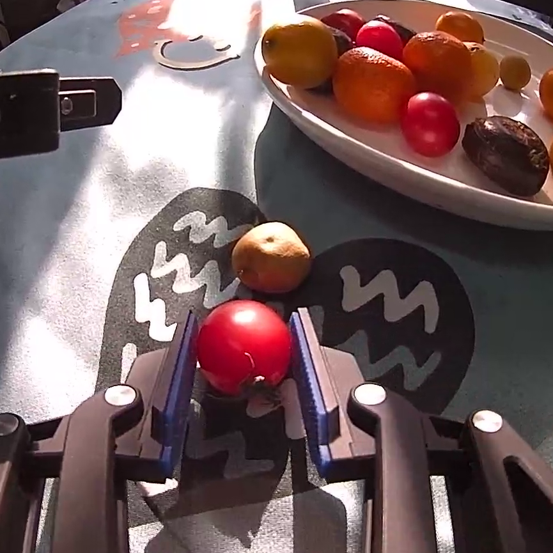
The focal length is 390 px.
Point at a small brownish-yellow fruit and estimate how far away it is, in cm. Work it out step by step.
Pixel: (271, 257)
Endpoints: (249, 229), (292, 290)
Apparent span = sqrt((292 - 249)**2 + (290 - 229)**2) = 75 px
Physical span ~ 2.7 cm
Distance = focal length * physical span / apparent span = 390 * 2.7 / 75 = 14.0 cm
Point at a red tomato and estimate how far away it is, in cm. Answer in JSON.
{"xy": [243, 347], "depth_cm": 11.0}
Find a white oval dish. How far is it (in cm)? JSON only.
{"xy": [454, 187], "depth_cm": 12.3}
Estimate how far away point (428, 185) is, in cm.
12.9
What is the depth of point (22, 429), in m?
0.064
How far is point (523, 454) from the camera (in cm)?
5.3
